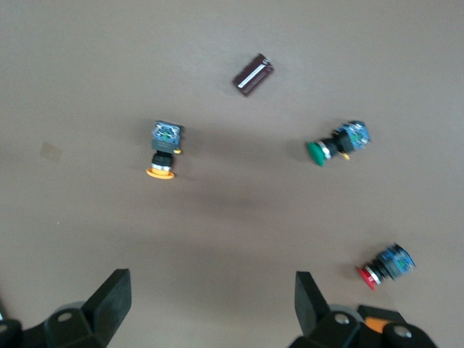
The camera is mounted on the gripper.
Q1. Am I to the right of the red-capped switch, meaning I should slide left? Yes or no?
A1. no

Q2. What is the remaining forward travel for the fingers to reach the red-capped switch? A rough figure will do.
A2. 265mm

